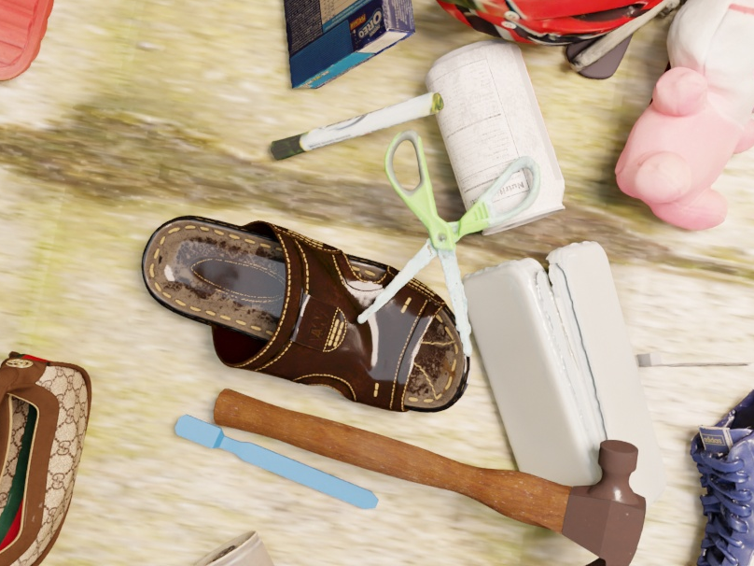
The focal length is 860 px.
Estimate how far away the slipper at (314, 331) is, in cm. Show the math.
Edge pixels: (142, 268), (468, 360)
Actual size across the line of sight ~ 25.4 cm
Size in pixels = sqrt((468 - 142)**2 + (360 - 268)**2) = 339 px
Depth = focal length * actual size / size in pixels = 860 * 25.4 / 339 = 64.4 cm
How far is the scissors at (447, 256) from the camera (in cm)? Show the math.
Edge pixels: (515, 159), (469, 356)
Actual size across the line of sight ~ 14.5 cm
Size in pixels = sqrt((515 - 469)**2 + (356 - 159)**2) = 202 px
Depth = focal length * actual size / size in pixels = 860 * 14.5 / 202 = 61.7 cm
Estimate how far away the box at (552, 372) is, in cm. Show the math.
Edge pixels: (577, 242), (651, 502)
Actual size across the line of sight ~ 20.8 cm
Size in pixels = sqrt((651 - 577)**2 + (502 - 242)**2) = 270 px
Depth = focal length * actual size / size in pixels = 860 * 20.8 / 270 = 66.3 cm
